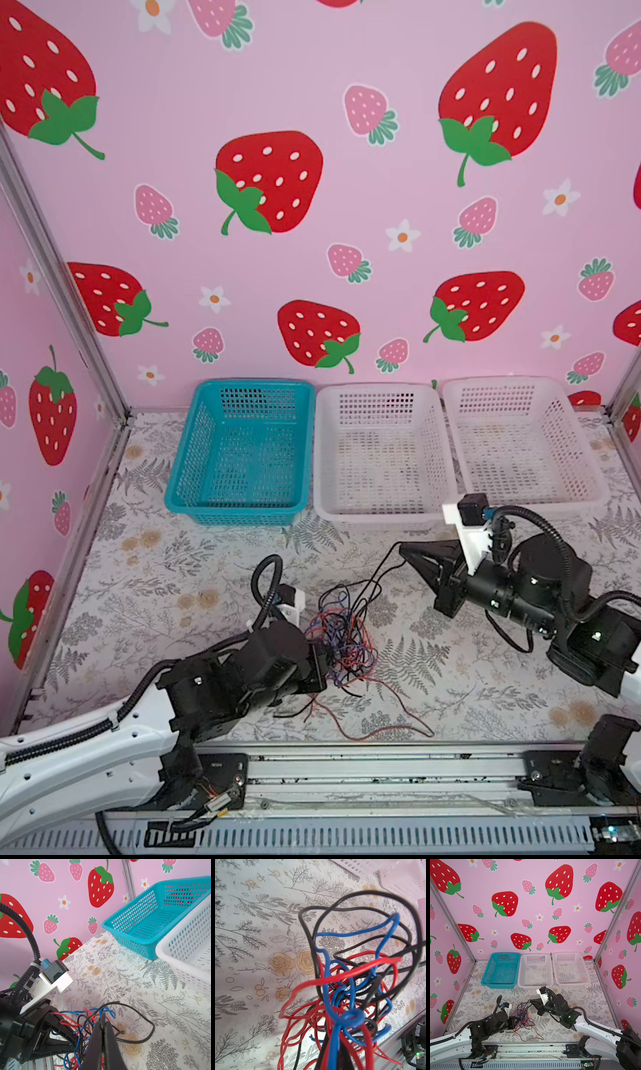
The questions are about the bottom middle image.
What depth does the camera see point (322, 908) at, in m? Approx. 0.214 m
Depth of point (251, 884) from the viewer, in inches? Approx. 6.5 in
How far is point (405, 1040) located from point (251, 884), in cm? Approx. 44.7 cm
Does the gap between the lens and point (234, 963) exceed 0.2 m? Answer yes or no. No
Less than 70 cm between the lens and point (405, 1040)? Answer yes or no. Yes
